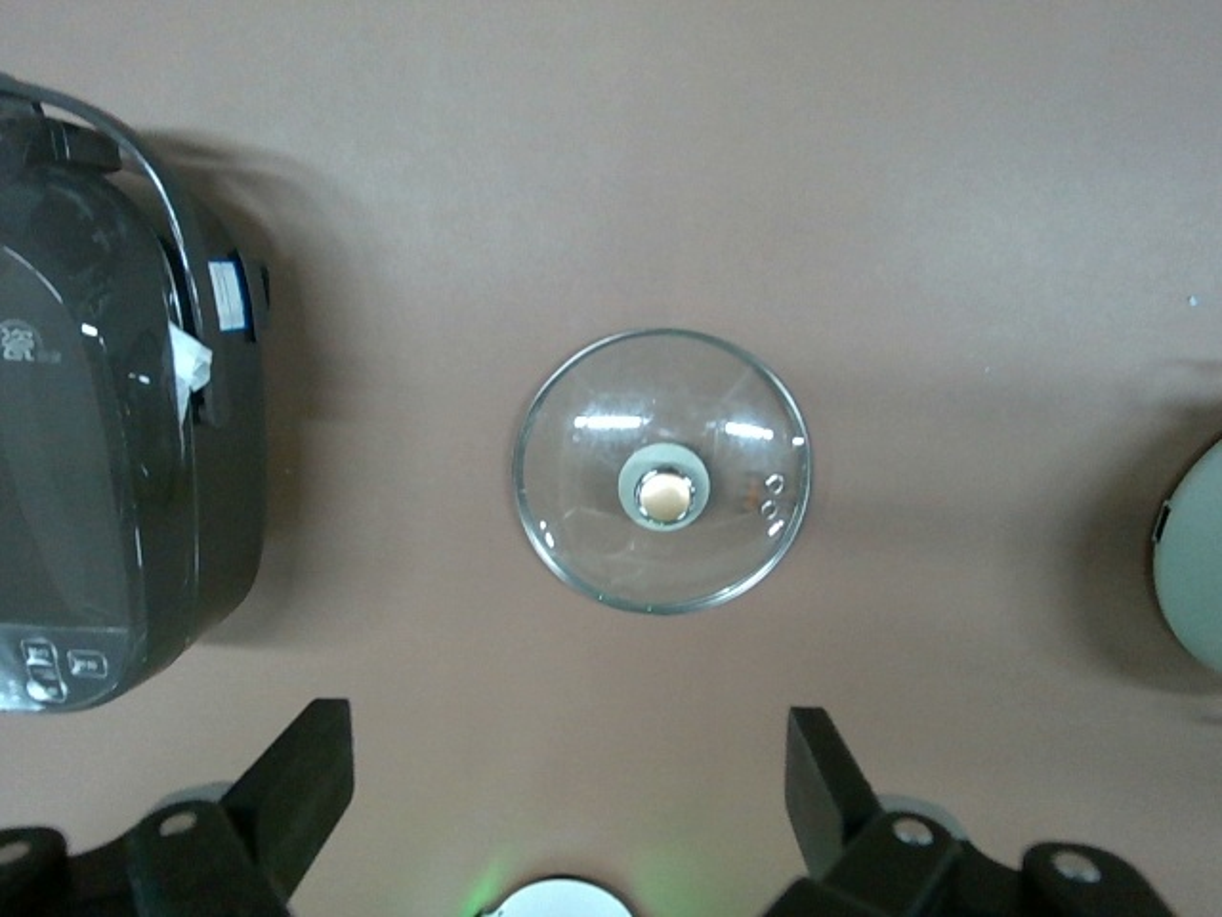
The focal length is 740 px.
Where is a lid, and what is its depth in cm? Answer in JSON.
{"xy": [663, 449], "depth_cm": 56.7}
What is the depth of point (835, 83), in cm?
53.3
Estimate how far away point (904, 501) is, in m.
0.61
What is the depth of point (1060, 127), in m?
0.54
